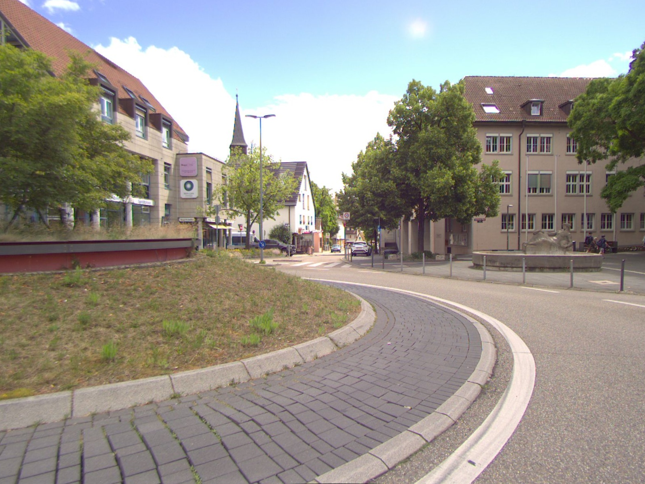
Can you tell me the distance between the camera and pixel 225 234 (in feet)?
143

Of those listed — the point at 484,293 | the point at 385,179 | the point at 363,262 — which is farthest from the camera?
the point at 385,179

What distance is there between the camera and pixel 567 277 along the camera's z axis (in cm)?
1397

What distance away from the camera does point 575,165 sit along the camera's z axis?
35852mm

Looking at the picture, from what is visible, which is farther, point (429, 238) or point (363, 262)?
point (429, 238)

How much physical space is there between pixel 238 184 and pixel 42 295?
2908 cm

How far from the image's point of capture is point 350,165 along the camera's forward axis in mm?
52334

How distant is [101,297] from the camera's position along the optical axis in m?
5.16

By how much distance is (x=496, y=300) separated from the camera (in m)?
9.88

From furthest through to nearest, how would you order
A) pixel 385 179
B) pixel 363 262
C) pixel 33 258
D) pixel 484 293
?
pixel 385 179 → pixel 363 262 → pixel 484 293 → pixel 33 258

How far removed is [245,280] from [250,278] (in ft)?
1.05

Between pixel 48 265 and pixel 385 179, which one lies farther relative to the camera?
pixel 385 179

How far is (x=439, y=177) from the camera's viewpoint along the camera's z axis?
2370cm

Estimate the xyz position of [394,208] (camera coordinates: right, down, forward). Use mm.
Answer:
(5009, -2248, 27298)

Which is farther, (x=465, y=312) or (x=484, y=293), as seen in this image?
(x=484, y=293)

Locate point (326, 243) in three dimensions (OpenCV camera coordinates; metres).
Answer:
(0.81, 0.35, 79.43)

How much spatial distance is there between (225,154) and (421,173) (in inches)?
702

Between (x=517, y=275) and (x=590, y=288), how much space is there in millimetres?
3379

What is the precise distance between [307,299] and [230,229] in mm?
43100

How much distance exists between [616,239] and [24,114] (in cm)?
4427

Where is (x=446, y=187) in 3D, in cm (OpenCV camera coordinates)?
(788, -330, 2486)

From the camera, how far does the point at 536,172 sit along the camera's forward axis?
3581 centimetres

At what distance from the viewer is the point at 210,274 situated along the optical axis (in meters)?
7.04
